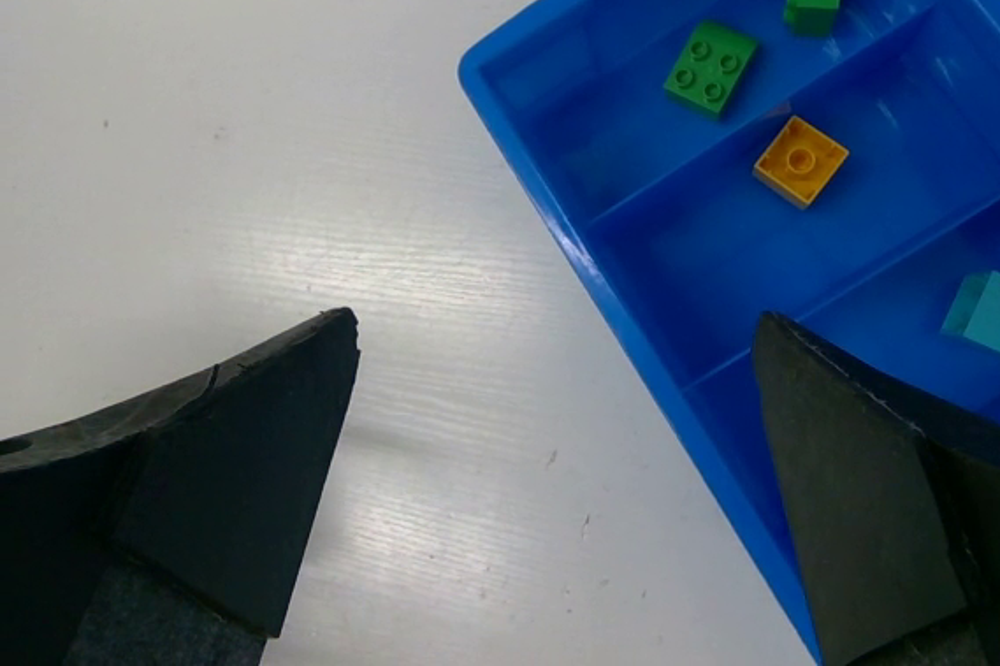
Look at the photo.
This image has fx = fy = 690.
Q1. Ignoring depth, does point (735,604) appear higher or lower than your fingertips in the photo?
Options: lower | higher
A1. lower

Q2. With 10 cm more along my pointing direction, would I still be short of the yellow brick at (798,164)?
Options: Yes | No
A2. Yes

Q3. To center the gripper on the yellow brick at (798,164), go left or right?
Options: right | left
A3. right

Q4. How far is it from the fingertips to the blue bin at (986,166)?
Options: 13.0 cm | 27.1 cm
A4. 27.1 cm

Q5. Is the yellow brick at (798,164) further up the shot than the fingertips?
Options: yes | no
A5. yes

